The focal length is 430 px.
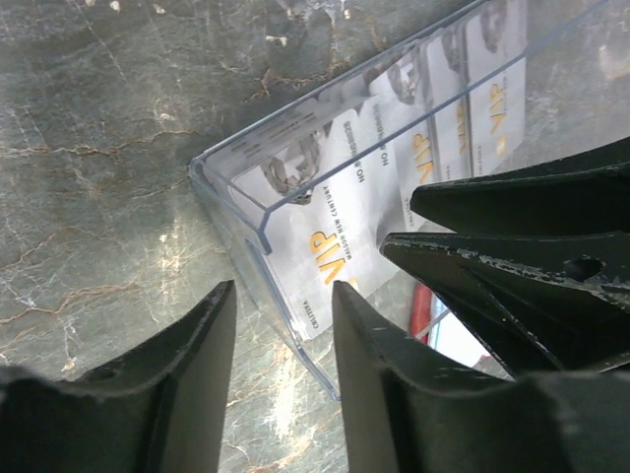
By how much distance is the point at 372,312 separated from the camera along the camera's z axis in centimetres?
11.3

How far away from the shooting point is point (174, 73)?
144mm

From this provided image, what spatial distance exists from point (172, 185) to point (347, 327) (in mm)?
91

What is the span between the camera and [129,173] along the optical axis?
148 mm

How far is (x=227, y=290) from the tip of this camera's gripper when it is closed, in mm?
23

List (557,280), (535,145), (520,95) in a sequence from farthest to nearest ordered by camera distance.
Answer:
(535,145) > (520,95) > (557,280)

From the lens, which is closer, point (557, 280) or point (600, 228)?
point (557, 280)

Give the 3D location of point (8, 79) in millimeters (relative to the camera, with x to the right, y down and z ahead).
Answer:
(-89, -46, 118)

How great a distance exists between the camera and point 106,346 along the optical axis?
168 mm

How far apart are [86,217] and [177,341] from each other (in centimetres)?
8.1

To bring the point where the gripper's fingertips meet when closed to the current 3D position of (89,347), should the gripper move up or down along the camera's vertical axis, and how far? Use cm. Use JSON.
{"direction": "down", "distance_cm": 2.5}

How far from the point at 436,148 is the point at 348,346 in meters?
0.149

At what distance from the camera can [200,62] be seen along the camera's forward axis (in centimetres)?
14.8

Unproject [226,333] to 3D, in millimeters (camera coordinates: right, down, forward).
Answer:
(-25, 27, 118)

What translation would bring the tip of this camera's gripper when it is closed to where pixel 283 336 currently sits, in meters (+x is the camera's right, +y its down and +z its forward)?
(-0.006, 0.034, 0.075)

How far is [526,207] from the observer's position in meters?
0.167

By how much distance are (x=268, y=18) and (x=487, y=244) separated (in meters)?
0.113

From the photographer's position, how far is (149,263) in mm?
165

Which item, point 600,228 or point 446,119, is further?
point 446,119

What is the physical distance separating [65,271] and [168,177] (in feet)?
0.164

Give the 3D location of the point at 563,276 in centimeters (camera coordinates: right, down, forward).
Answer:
(7.2, 1.2, 12.8)

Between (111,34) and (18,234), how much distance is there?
71 mm

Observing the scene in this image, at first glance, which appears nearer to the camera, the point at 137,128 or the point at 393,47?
the point at 137,128

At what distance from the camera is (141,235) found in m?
0.159

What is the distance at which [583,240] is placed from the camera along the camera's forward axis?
0.426ft

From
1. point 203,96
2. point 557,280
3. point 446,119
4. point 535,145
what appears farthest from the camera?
point 535,145

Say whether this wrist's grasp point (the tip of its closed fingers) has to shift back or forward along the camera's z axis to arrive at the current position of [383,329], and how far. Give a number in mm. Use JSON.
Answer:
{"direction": "back", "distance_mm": 48}
